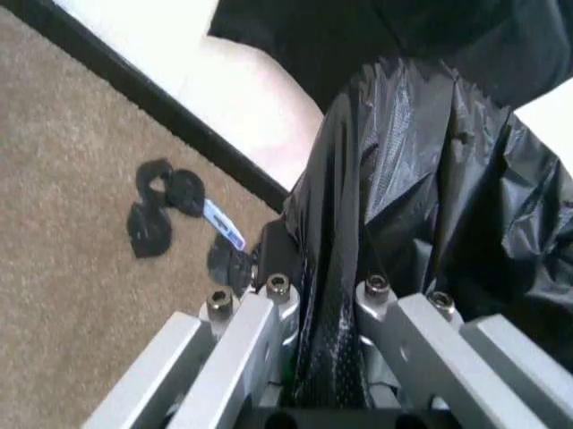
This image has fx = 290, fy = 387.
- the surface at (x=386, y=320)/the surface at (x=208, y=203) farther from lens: The surface at (x=208, y=203).
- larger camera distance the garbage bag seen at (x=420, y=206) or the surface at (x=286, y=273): The garbage bag seen at (x=420, y=206).
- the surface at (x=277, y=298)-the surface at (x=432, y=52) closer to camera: The surface at (x=277, y=298).
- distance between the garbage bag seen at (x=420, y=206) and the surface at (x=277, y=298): 10.8 cm.
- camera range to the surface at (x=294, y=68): 36.3 cm.
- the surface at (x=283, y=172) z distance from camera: 52.1 cm.
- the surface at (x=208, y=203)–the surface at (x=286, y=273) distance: 41.8 cm.
